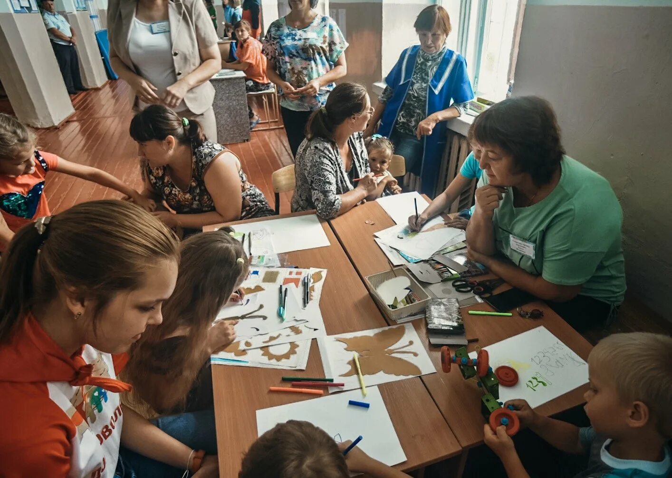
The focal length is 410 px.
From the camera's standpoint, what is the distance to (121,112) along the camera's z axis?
678cm

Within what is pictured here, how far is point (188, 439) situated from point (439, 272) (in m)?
1.01

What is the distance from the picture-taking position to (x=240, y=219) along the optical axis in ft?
7.23

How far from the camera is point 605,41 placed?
1.80 metres

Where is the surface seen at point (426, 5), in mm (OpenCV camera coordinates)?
(786, -2027, 3547)

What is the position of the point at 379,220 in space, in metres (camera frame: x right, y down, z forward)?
(0.21, -0.09, 1.96)

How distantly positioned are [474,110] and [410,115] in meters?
0.49

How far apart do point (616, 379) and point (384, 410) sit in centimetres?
53

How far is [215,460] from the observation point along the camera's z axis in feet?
3.78

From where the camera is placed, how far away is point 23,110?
5719 mm

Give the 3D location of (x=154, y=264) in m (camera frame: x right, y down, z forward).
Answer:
(-0.38, 0.05, 0.86)

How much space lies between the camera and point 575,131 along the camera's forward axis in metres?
2.03

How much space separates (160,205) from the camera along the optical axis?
2305mm

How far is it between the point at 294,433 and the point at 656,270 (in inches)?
73.0

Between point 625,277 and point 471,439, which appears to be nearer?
point 471,439

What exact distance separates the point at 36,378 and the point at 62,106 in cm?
692

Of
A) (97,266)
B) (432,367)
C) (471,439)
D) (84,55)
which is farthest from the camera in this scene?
(84,55)

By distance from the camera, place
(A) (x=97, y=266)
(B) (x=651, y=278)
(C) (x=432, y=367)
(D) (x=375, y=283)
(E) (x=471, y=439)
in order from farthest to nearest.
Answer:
(B) (x=651, y=278) → (D) (x=375, y=283) → (C) (x=432, y=367) → (E) (x=471, y=439) → (A) (x=97, y=266)

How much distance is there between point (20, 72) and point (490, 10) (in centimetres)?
586

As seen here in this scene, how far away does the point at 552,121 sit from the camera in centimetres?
140

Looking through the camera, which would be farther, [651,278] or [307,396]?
[651,278]

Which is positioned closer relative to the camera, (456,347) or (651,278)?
(456,347)

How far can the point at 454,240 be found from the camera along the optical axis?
5.79ft
